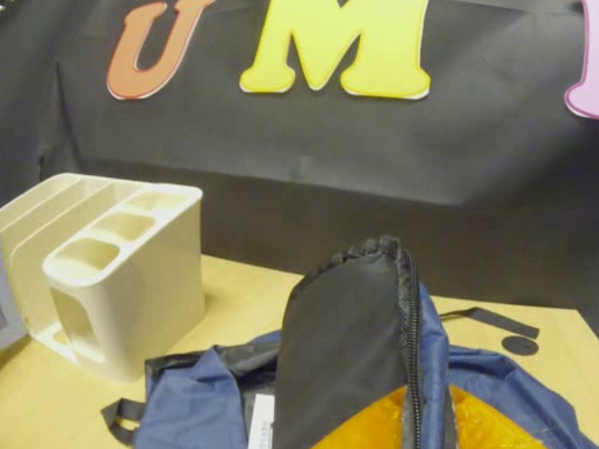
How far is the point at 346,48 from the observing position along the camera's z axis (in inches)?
22.79

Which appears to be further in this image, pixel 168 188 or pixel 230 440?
pixel 168 188

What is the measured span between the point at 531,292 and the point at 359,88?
47.9cm

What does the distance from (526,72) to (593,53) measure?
11.4cm

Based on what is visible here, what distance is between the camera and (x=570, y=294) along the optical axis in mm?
501

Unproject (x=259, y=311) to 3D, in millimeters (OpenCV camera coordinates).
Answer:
(-64, 142, 555)

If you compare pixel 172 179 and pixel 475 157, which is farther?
pixel 172 179

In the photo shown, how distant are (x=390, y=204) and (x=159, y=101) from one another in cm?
56.6

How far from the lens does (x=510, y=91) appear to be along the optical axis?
46.4 cm

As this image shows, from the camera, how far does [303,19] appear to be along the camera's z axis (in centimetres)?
60.9

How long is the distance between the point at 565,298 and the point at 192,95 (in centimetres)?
83.1

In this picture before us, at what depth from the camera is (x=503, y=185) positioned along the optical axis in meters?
0.49

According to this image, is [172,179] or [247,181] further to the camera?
[172,179]

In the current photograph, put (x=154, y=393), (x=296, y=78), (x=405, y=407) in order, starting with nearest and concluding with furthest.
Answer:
(x=405, y=407), (x=154, y=393), (x=296, y=78)

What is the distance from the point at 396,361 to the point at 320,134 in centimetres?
53.0

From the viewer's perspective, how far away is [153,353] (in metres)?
0.41

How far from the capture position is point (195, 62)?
723 millimetres

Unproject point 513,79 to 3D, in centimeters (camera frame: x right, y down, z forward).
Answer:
(29.1, -25.2, 45.8)

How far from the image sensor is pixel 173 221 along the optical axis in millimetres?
435

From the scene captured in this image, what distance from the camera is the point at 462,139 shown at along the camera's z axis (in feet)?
1.68

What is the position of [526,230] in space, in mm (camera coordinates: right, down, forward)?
(338, 5, 501)

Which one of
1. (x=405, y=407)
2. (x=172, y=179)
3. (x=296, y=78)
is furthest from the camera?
(x=172, y=179)

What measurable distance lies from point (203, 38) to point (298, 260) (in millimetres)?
565
